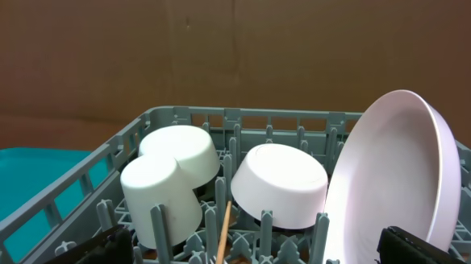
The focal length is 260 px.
The approach-axis offset between the TCP and the white bowl at x=280, y=179 is 6.4 in.
To reach the white bowl at x=280, y=179, the hand has to go right.
